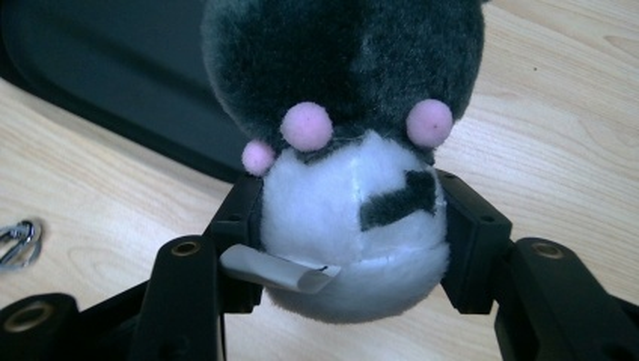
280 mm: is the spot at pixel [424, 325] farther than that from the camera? no
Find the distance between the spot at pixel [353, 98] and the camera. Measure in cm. around 6.7 cm
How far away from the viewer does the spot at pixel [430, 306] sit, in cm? around 21.3 cm
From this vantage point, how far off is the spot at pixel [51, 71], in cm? around 24.1 cm
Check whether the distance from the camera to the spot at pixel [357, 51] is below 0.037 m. no
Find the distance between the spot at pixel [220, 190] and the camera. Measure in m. around 0.227 m
